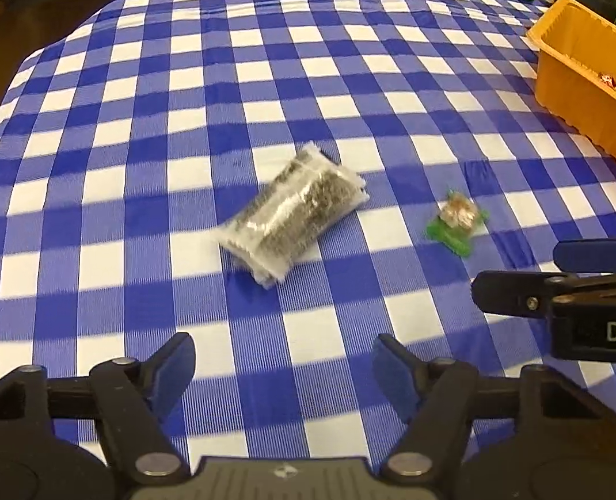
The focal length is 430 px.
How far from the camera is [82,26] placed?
352 millimetres

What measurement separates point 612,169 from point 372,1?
0.296 meters

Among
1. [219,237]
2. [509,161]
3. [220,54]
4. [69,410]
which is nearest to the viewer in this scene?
[69,410]

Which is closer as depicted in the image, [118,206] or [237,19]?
[118,206]

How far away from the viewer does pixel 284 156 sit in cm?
27.2

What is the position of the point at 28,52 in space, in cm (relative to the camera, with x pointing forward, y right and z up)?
(157.5, -132.8, 94.5)

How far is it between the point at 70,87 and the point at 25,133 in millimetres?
62

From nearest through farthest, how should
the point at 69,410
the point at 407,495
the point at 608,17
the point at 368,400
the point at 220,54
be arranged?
the point at 407,495
the point at 69,410
the point at 368,400
the point at 220,54
the point at 608,17

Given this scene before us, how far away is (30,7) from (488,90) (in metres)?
2.651

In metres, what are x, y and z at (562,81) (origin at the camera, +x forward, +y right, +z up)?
(0.300, 0.220, 0.141)

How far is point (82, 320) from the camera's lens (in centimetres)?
20.5

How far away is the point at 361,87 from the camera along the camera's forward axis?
12.67 inches

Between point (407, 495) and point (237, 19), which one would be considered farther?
point (237, 19)

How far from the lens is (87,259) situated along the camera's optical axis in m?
0.223

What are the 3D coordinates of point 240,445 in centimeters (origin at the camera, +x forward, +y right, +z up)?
(18.2, -3.0, -9.0)

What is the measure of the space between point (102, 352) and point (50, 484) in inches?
6.48

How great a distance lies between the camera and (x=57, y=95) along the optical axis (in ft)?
0.976

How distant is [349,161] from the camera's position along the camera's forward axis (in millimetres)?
274

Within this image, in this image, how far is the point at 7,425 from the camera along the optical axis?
0.193 feet

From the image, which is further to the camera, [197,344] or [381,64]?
[381,64]

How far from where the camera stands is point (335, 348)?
211 millimetres

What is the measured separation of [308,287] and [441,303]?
0.244ft

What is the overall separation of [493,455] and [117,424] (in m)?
0.066
